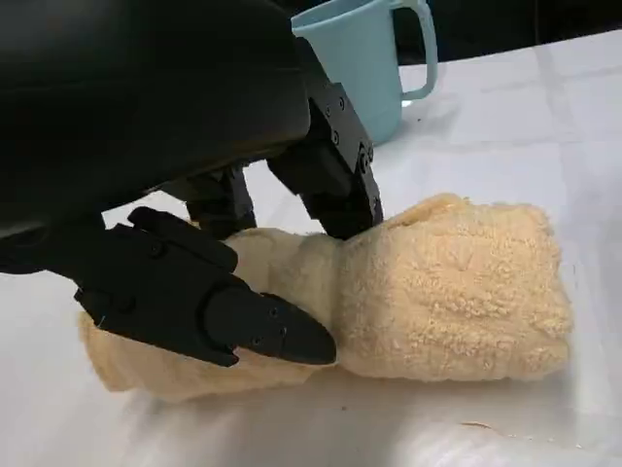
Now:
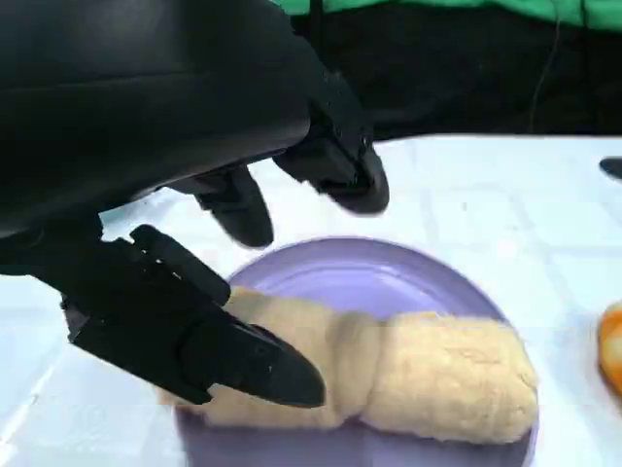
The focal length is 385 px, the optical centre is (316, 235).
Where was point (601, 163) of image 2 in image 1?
out of view
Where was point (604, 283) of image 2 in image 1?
out of view
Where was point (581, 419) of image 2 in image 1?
out of view
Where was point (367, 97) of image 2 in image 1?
out of view
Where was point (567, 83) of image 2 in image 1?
out of view
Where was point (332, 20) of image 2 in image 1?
out of view
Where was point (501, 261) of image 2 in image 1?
out of view
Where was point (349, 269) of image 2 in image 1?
out of view
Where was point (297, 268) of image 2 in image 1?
out of view
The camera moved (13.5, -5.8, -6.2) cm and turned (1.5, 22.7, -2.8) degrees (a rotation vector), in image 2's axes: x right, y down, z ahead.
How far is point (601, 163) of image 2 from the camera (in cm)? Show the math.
Same point in image 1: out of view, so can't triangulate
Depth ≈ 41.1 cm
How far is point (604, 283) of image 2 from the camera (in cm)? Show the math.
Same point in image 1: out of view, so can't triangulate
Depth ≈ 28.0 cm
